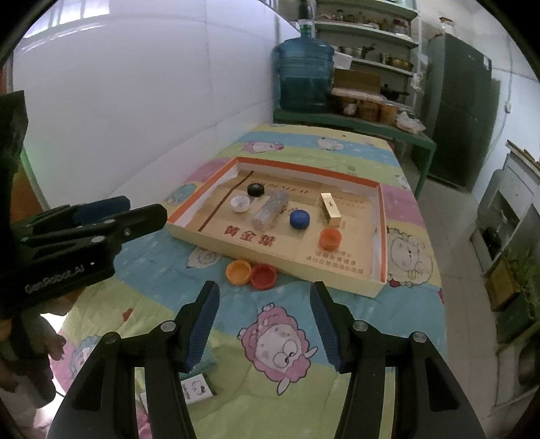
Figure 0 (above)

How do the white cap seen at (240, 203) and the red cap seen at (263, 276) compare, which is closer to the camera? The red cap
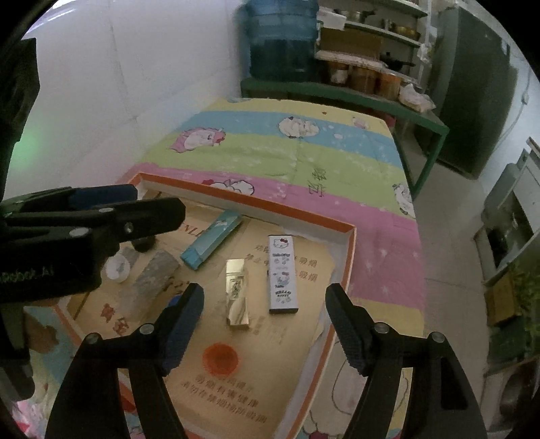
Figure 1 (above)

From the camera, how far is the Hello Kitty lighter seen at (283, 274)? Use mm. 184 mm
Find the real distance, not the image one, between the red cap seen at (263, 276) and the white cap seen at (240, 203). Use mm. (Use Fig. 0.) 145 mm
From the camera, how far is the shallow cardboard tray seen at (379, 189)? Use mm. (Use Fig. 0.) 338 mm
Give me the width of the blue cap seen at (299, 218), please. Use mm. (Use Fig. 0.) 30 mm
